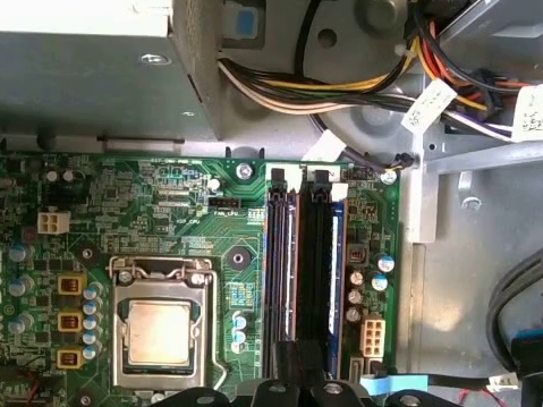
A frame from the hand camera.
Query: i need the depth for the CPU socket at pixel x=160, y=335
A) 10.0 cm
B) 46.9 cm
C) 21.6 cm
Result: C
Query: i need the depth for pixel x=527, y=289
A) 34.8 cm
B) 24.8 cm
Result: B
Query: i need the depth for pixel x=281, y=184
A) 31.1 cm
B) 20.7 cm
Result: B
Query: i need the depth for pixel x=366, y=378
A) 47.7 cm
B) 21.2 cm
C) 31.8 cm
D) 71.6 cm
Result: B
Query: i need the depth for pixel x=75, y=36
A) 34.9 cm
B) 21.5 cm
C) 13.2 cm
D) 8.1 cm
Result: D
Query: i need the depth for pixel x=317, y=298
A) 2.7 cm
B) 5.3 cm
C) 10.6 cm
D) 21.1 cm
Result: D
